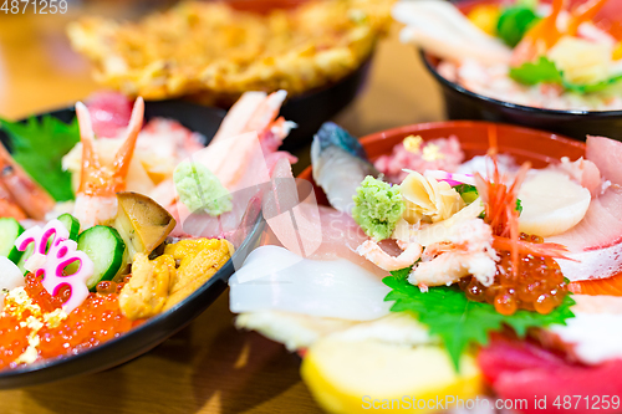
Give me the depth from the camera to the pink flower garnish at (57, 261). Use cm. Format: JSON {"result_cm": 22.3}
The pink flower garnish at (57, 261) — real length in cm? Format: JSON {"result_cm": 3.7}
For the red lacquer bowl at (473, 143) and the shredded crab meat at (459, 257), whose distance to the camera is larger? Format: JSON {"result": "red lacquer bowl"}
